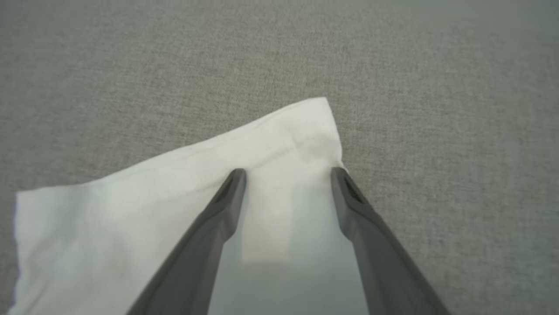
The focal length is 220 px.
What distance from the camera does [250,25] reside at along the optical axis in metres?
0.133

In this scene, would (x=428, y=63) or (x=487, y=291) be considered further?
(x=428, y=63)

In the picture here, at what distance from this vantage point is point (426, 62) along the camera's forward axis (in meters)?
0.123

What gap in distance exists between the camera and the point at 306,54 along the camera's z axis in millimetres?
126

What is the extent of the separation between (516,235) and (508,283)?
0.072 feet

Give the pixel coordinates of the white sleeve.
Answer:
(175, 187)

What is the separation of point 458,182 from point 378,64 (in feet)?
0.247

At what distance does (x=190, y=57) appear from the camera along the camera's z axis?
12.7cm

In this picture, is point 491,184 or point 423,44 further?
point 423,44

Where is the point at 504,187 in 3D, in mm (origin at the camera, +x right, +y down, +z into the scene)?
(111, 15, 101)

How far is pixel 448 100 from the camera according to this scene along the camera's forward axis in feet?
0.379

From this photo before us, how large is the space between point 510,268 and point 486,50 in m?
0.121

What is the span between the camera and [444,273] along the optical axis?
0.093m

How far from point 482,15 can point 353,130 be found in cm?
12.5

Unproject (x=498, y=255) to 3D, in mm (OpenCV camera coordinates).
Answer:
(101, 45, 93)

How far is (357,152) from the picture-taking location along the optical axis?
0.109 m

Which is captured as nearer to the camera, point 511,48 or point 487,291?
point 487,291

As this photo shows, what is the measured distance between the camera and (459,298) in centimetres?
9.0
